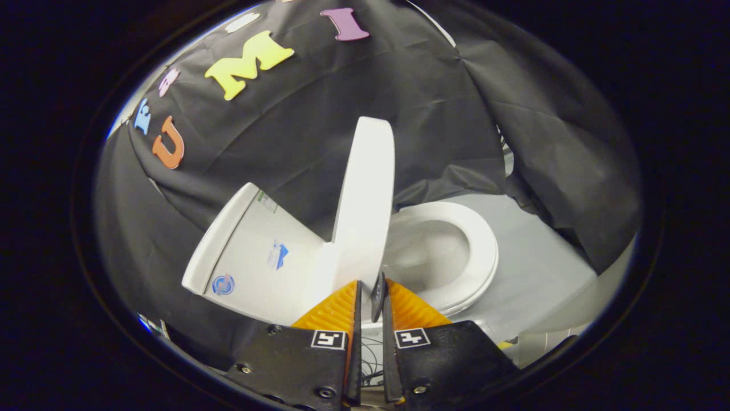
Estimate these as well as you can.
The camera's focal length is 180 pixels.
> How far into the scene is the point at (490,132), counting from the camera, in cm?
63.9 cm
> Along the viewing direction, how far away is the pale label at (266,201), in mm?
402 mm
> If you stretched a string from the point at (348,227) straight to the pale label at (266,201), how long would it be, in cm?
36.6 cm
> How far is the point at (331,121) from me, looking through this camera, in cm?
70.7 cm
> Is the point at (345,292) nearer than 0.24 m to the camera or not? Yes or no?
yes
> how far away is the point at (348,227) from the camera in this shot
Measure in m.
0.127 m
